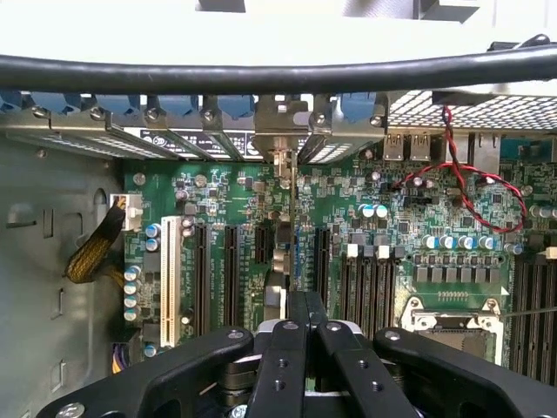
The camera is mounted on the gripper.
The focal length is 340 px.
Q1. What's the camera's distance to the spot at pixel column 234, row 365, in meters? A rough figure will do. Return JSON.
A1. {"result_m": 0.10}

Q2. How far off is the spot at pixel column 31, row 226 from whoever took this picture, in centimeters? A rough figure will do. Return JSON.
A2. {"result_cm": 16}

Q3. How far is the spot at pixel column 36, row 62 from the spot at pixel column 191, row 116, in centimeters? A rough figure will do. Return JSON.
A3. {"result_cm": 5}

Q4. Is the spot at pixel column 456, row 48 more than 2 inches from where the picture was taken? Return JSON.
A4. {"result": true}

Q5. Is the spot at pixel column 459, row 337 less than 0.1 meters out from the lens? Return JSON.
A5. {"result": false}

